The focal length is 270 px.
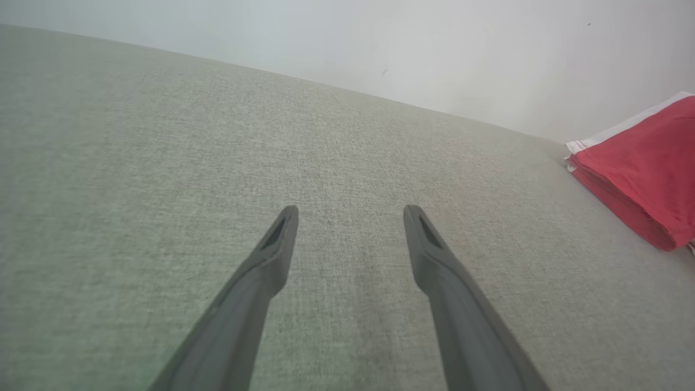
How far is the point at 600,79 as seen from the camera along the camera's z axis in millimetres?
589

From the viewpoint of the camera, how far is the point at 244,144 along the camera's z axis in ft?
0.54

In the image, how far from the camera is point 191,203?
122mm

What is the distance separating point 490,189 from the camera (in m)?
0.22

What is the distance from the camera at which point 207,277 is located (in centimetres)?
10.2

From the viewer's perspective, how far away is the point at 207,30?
39.8 centimetres

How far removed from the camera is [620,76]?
1.940ft

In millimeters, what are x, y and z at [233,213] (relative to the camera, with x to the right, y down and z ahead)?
(-55, 3, 125)

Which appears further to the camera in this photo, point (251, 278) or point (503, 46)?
point (503, 46)

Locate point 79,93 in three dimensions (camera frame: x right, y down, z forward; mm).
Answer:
(-172, -72, 158)

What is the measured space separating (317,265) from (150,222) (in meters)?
0.07

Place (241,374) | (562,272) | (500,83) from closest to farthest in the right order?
(241,374) → (562,272) → (500,83)

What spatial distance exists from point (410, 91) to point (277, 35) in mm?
265

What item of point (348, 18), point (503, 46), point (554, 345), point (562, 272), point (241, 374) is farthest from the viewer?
point (503, 46)

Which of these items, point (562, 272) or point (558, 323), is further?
point (562, 272)

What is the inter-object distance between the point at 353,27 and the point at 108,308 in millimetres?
492

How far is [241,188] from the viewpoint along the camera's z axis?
137 millimetres

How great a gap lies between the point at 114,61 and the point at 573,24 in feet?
2.42

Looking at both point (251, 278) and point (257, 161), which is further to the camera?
point (257, 161)

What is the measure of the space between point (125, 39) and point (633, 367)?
655mm

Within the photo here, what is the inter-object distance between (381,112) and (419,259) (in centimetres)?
23.2

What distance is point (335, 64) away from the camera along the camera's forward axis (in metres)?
0.47

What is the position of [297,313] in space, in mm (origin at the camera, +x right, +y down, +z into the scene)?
(-20, 42, 103)
